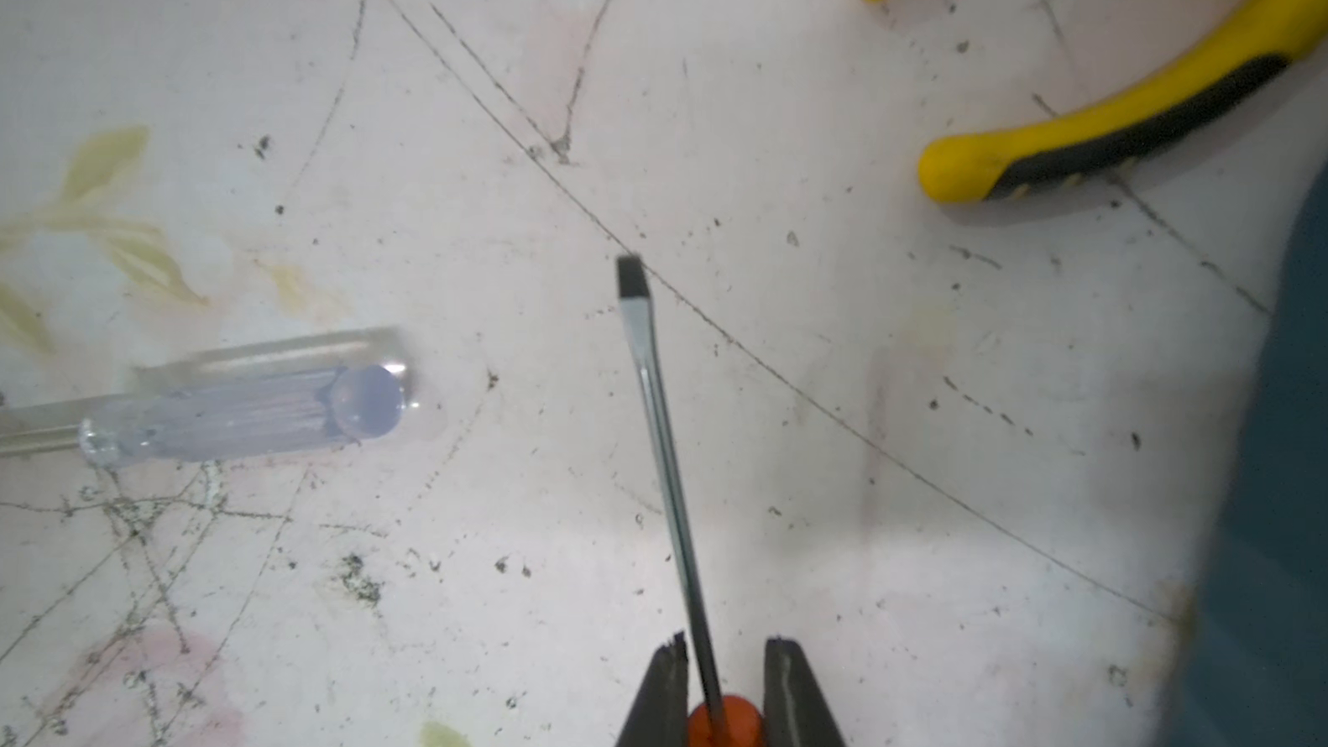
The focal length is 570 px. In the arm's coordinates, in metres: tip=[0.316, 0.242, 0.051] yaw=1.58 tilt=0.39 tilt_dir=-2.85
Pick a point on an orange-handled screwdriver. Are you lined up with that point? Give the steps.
Orange-handled screwdriver: pixel (722, 741)
Spot straight below the gripper: (742, 572)
Gap right in the picture ~ 0.003 m
Gap up in the picture ~ 0.007 m, ignoring height (the point only appears below the landing spot because of the viewpoint)
Picture right, in the arm's axes = (cos(yaw), sin(yaw)) = (cos(1.58), sin(1.58)) = (-0.009, 1.000)
Picture up, in the arm's axes = (-sin(yaw), cos(yaw)) = (-1.000, -0.009)
Move = gap right * picture right + gap up * picture up = 0.003 * (-0.009, 1.000) + 0.007 * (-1.000, -0.009) = (-0.007, 0.003) m
New position = tip + move = (0.316, 0.242) + (-0.007, 0.003) = (0.309, 0.245) m
Length of the move = sqrt((-0.007)**2 + 0.003**2) = 0.008 m
Lined up (within 0.02 m)? 0.008 < 0.02, so yes
